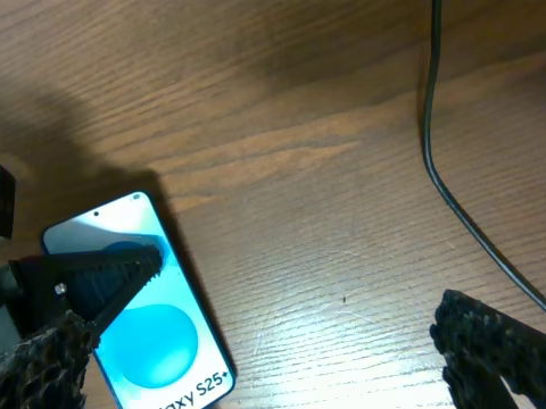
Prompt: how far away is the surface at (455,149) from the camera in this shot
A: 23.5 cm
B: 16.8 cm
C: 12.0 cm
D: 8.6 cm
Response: A

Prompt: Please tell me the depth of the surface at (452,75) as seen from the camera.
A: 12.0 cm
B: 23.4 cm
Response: B

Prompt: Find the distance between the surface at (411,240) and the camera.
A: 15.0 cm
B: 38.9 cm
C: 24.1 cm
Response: C

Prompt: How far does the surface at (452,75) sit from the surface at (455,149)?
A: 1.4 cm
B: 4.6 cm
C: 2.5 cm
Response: B

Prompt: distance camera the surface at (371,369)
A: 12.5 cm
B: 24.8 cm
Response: B

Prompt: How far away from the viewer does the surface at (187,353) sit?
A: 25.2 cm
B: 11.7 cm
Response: A

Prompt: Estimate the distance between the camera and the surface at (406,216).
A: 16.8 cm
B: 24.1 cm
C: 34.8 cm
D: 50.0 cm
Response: B

